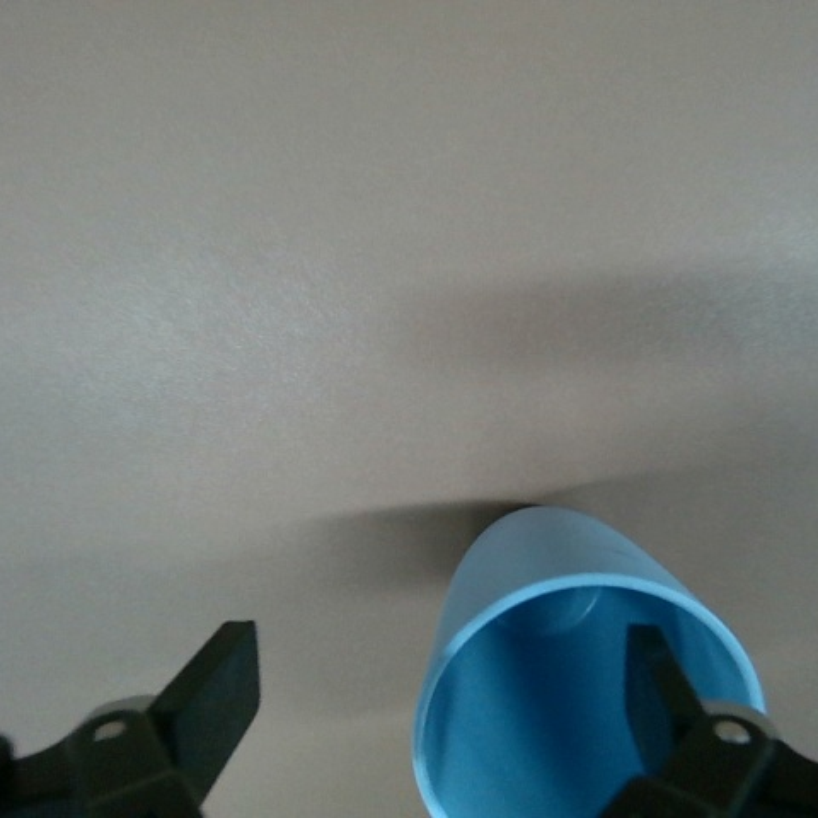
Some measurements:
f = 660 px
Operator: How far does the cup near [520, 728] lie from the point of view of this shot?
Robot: Roughly 18.1 centimeters.
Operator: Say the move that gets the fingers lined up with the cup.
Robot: Right by 2.1 centimeters, then down by 2.5 centimeters.
